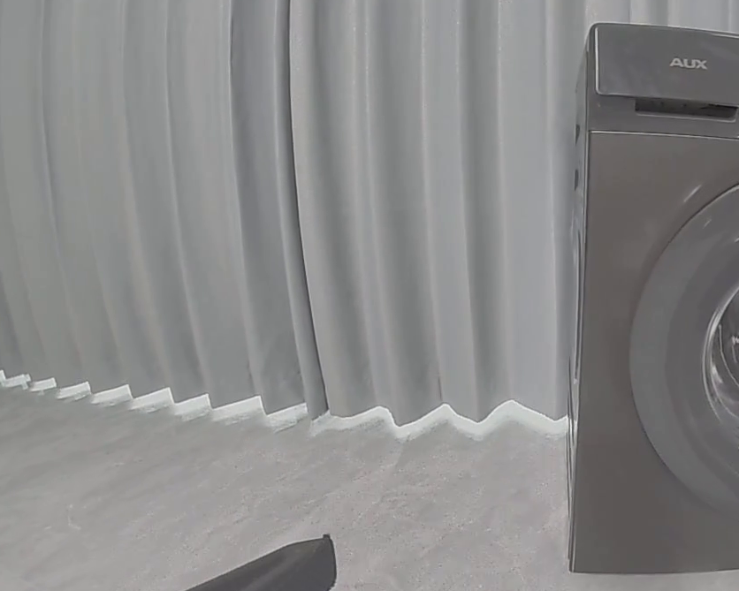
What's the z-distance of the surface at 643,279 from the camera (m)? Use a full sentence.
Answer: From the lens, the surface at 643,279 is about 0.470 m away.
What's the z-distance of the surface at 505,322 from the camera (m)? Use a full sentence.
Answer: From the lens, the surface at 505,322 is about 1.099 m away.
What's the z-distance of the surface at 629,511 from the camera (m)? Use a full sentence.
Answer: From the lens, the surface at 629,511 is about 0.564 m away.
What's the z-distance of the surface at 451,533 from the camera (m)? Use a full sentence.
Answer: From the lens, the surface at 451,533 is about 0.828 m away.
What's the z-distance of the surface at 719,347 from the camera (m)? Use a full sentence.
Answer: From the lens, the surface at 719,347 is about 0.456 m away.
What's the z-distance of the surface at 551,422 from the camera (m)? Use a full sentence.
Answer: From the lens, the surface at 551,422 is about 1.089 m away.
